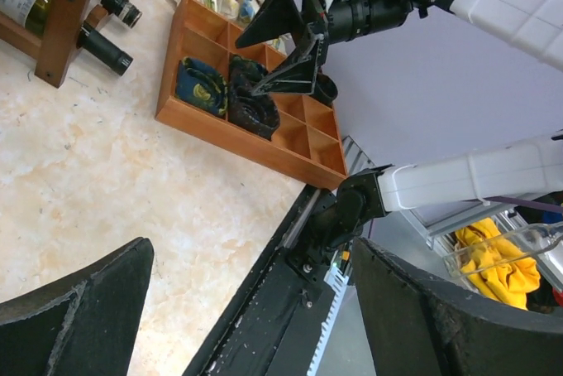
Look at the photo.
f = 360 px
(1) how far r the fingers from the rack at (x=53, y=50)
Use inches. Digits only.
Solution: 14.7
